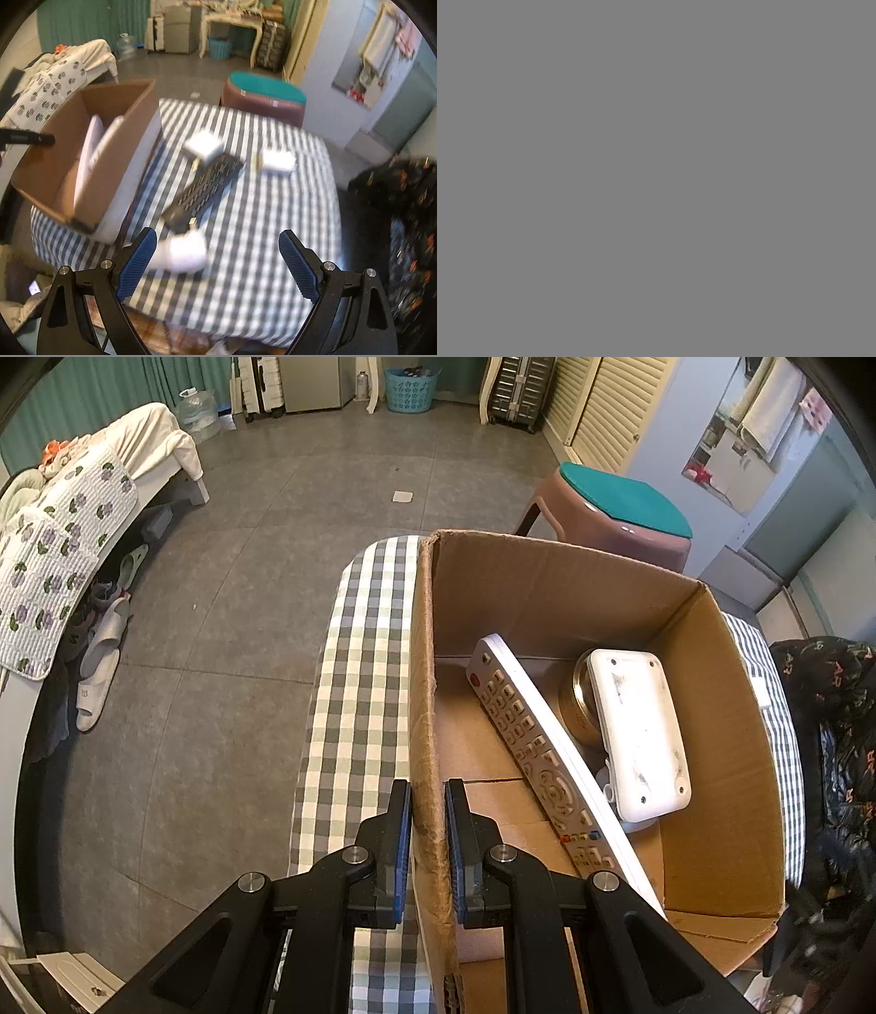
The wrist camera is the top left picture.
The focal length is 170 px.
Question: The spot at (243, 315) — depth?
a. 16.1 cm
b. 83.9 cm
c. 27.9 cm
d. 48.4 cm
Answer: a. 16.1 cm

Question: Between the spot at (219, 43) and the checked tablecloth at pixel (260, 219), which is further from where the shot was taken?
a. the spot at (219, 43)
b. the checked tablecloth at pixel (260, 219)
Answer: a. the spot at (219, 43)

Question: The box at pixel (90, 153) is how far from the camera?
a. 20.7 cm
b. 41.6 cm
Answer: a. 20.7 cm

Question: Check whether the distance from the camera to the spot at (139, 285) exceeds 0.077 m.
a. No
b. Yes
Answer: b. Yes

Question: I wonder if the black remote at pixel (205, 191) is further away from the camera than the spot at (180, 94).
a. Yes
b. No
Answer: b. No

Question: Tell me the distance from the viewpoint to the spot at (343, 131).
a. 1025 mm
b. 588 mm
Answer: a. 1025 mm

